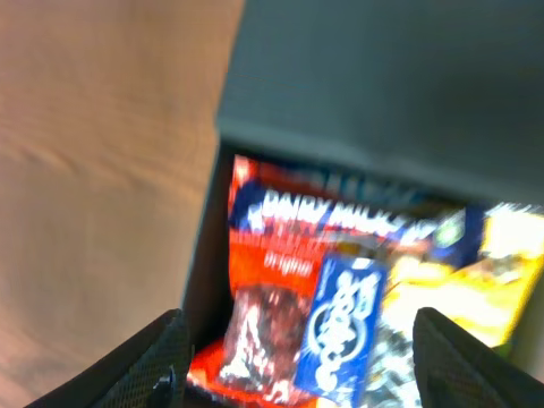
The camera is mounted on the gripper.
Which direction, left or right, in the image should the dark lid at [455, 95] be carried to place it onto the blue packet at [351, 279]?

left

Which half of the photo would a careless crop have to discard to lose the dark lid at [455, 95], right or left?

right

Would a line sliding down from the top of the photo reach the blue packet at [351, 279] before the dark lid at [455, 95]?

no

